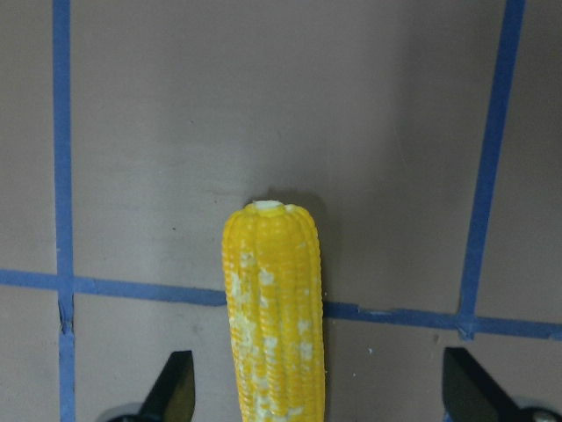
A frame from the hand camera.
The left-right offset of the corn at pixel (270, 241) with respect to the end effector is 0.7 in to the left.
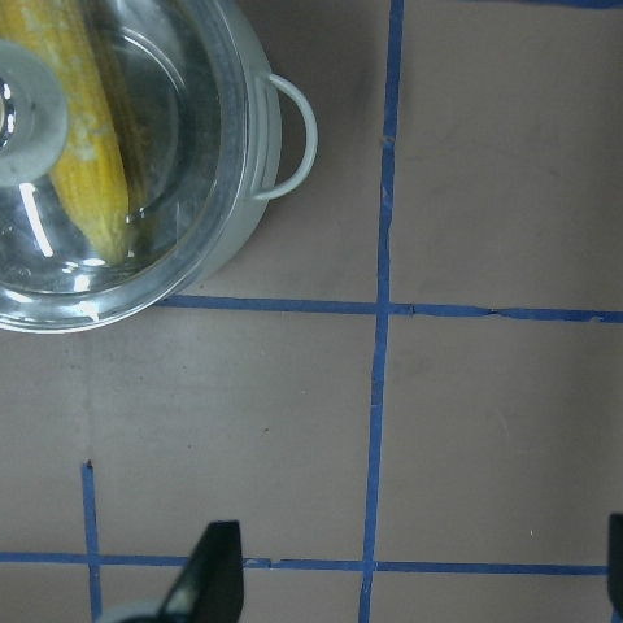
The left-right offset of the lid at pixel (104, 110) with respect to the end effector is 7.3 in to the left.
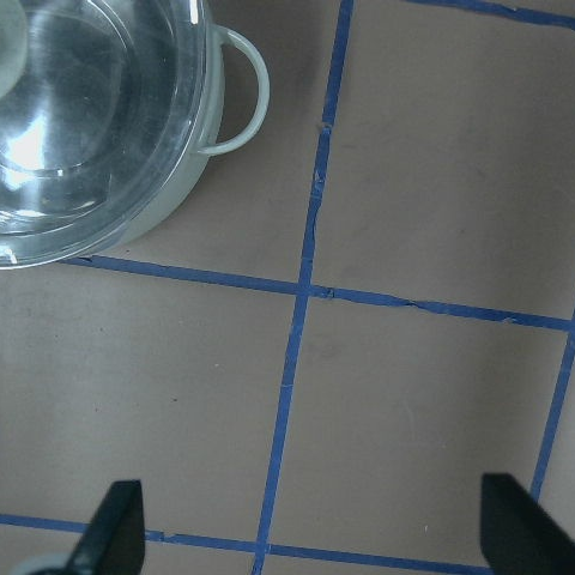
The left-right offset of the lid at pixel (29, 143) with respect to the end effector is 6.6 in to the left.
